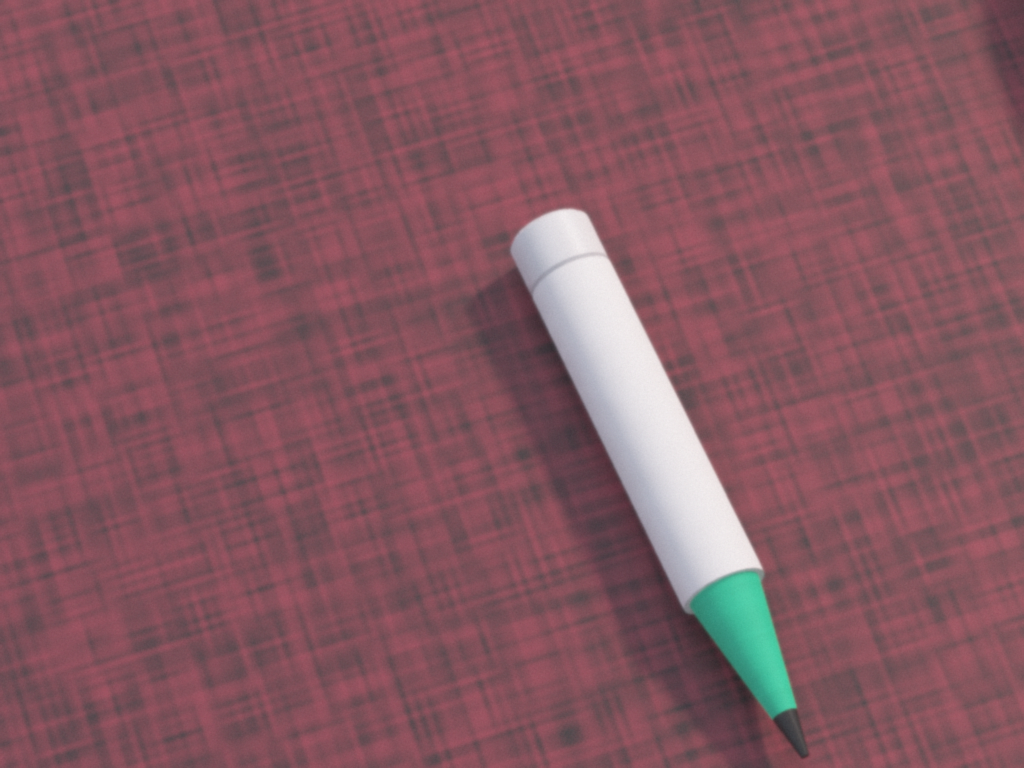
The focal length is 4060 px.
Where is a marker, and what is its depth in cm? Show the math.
Position in the image: (656, 452)
Endpoints: (541, 216), (805, 757)
Span in the image = sqrt((805 - 541)^2 + (757 - 216)^2) = 602 px
True span ≈ 11.8 cm
Distance from the camera = focal length * true span / span in the image = 4060 * 11.8 / 602 = 79.6 cm
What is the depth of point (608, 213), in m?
0.804
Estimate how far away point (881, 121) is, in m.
0.813
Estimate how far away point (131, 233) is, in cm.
80.3
